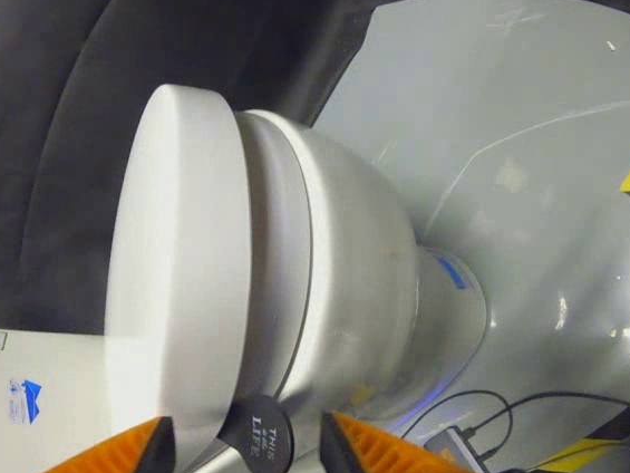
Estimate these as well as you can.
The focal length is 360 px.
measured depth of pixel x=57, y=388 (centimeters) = 38.4
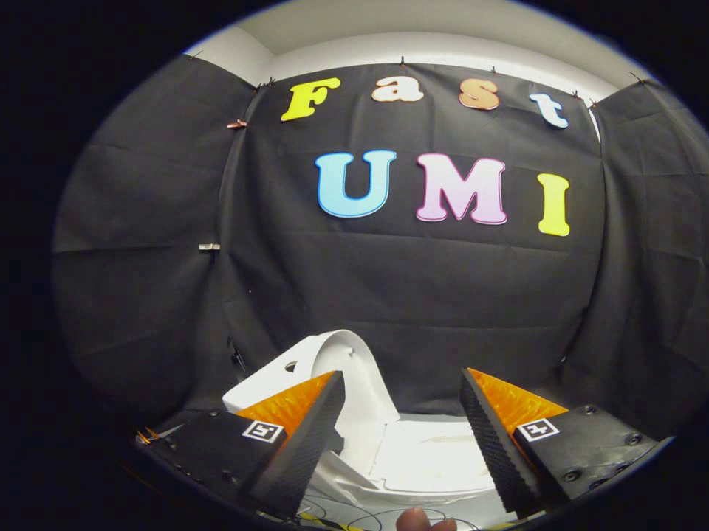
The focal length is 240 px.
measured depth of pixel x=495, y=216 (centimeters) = 77.9
